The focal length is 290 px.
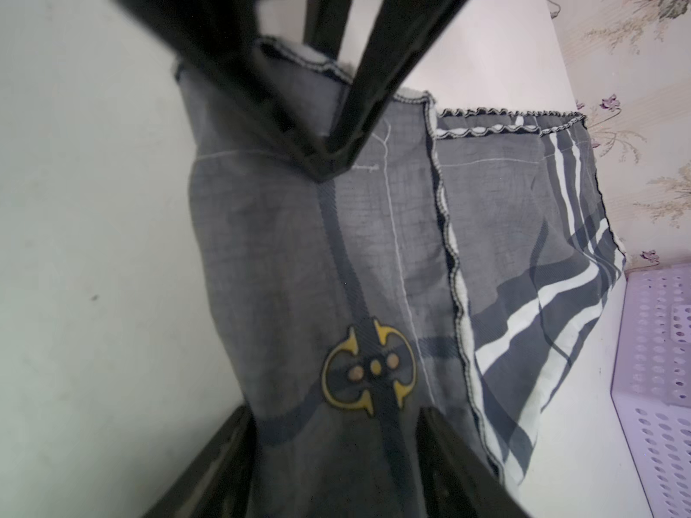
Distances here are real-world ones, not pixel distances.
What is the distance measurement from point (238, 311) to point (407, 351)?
6.5 cm

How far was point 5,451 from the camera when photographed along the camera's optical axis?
0.200 feet

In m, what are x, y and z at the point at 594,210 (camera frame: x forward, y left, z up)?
(0.379, -0.306, 0.056)

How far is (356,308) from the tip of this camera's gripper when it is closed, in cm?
3.7

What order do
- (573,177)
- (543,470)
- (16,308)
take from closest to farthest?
(16,308)
(543,470)
(573,177)

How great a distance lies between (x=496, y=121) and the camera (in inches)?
8.73

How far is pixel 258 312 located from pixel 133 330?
3.4 centimetres

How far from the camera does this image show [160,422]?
0.08 m

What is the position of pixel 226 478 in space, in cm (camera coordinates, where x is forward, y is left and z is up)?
(7.4, 3.1, -5.3)

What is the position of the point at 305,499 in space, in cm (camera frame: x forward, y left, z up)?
(8.6, 1.2, -6.7)

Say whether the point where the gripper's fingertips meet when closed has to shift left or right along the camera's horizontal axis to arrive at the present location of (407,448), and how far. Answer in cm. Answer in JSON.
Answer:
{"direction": "right", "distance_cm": 2.7}

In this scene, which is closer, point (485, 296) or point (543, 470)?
point (485, 296)

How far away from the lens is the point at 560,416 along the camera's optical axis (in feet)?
0.88

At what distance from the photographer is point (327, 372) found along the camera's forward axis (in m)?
0.10

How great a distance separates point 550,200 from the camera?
270 millimetres

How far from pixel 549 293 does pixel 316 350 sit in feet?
0.67

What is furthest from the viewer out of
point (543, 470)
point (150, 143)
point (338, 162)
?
point (543, 470)

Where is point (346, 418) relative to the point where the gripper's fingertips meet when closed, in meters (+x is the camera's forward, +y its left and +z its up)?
(0.000, -0.006, 0.002)

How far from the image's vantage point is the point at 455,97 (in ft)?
0.65

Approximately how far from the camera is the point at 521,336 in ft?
0.60

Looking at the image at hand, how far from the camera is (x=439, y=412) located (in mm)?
86

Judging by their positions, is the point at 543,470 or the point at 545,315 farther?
the point at 543,470

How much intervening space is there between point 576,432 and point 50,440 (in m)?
0.38

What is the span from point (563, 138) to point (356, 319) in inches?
14.34

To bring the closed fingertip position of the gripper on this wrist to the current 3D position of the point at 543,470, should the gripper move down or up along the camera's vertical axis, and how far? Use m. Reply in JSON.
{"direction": "down", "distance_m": 0.103}

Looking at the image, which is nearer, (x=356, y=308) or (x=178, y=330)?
(x=178, y=330)

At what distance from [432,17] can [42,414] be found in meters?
0.13
